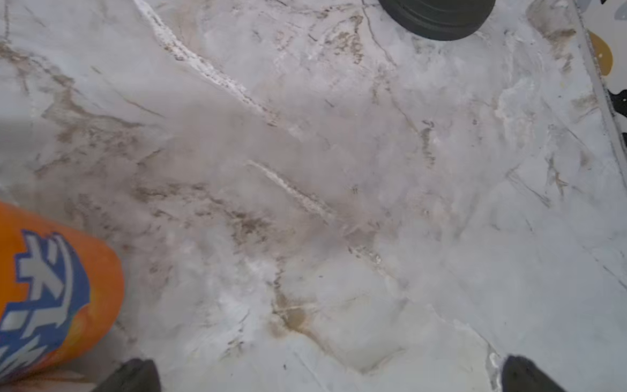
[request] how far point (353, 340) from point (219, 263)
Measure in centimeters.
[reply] 9.4 cm.
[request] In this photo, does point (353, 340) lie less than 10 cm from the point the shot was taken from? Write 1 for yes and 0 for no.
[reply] 0
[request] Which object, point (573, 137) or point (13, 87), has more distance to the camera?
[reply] Point (573, 137).
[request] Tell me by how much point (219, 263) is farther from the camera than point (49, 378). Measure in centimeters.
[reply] 5.0 cm.
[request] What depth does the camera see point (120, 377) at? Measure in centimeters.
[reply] 8.9 cm.
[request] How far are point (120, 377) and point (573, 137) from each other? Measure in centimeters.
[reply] 33.6 cm.
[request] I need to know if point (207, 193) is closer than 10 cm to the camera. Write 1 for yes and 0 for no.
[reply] 0
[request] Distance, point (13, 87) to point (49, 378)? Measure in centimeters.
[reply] 17.4 cm.
